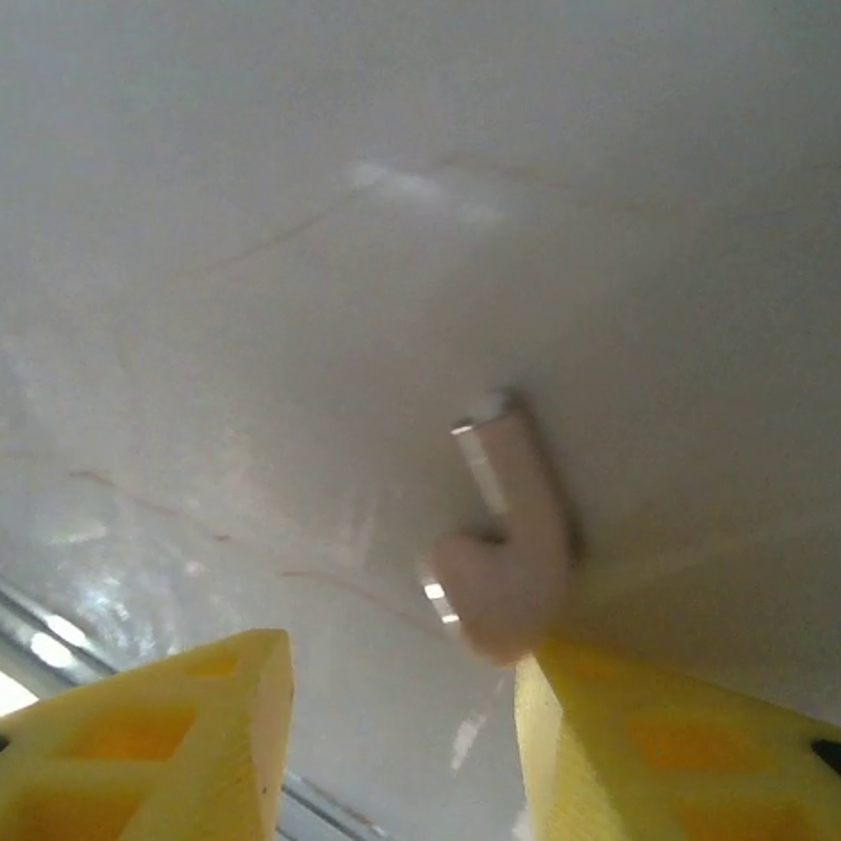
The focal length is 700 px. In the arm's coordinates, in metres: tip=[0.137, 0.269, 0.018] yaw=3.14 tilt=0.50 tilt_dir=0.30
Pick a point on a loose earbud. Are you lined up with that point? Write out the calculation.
Loose earbud: pixel (506, 547)
Where the gripper would land: (432, 617)
Error right in the image: about 0.010 m
Error up in the image: about 0.022 m
Image right, in the arm's axes = (cos(yaw), sin(yaw)) = (cos(3.14), sin(3.14)) = (-1.000, 0.002)
Image up, in the arm's axes = (-sin(yaw), cos(yaw)) = (-0.002, -1.000)
Move = error right * image right + error up * image up = 0.010 * (-1.000, 0.002) + 0.022 * (-0.002, -1.000) = (-0.010, -0.022) m
Goal = tip + move = (0.137, 0.269) + (-0.010, -0.022) = (0.127, 0.247) m
Length of the move = sqrt((-0.010)^2 + (-0.022)^2) = 0.024 m
Lined up (within 0.02 m)? 0.024 >= 0.02, so no
